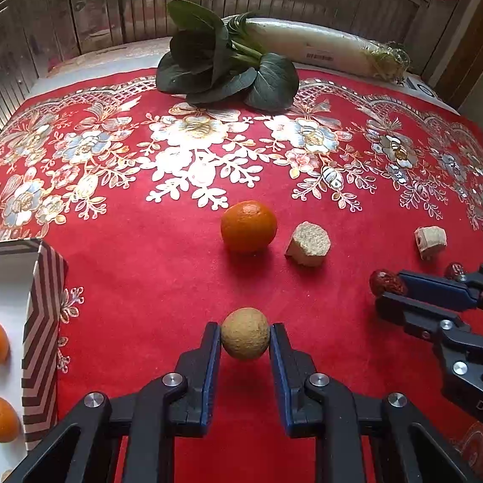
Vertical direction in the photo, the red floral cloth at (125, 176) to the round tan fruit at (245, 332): down.
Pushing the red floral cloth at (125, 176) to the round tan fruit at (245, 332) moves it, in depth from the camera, closer
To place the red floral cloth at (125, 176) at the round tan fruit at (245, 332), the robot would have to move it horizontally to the right in the image.
